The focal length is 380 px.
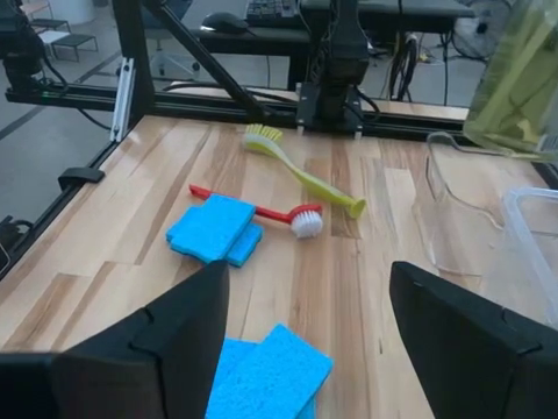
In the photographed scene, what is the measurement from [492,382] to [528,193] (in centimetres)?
32.8

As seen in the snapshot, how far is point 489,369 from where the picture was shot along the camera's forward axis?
65mm

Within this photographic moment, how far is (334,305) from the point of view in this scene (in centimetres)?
40.9

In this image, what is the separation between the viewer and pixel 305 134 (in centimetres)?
71.8

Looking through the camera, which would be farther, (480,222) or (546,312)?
(480,222)

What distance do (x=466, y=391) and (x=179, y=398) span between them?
54 mm

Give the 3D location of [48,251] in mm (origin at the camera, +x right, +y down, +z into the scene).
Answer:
(-277, 51, 443)

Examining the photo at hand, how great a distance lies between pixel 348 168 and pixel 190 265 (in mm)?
322

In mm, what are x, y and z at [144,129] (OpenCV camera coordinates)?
(-250, -148, 693)

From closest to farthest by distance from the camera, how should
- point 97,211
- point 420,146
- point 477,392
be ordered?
point 477,392, point 97,211, point 420,146

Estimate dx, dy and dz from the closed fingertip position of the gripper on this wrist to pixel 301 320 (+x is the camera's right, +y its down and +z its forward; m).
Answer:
(0.014, 0.097, 0.282)

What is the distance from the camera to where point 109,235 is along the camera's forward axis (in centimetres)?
47.2

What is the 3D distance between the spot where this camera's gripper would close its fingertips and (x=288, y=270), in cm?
33.8

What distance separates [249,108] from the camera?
2.395 feet

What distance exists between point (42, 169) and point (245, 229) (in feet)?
6.65

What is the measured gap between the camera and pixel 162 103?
0.75 meters

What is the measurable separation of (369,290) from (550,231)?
7.40 inches

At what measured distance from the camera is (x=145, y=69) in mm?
680

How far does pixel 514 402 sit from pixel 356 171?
1.902ft

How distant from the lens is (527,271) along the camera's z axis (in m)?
0.28

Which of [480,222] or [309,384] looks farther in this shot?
[480,222]

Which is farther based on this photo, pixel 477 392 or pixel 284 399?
pixel 284 399

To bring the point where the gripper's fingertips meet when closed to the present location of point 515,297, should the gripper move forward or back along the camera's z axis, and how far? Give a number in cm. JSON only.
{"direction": "forward", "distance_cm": 21.2}

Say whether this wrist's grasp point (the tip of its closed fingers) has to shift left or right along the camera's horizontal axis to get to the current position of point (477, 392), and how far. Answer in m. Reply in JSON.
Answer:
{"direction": "right", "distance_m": 0.027}

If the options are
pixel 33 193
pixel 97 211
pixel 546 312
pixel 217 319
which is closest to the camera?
pixel 217 319

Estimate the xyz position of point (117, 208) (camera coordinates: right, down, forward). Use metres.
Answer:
(-0.223, -0.001, 0.515)

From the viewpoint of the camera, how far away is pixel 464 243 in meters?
0.50
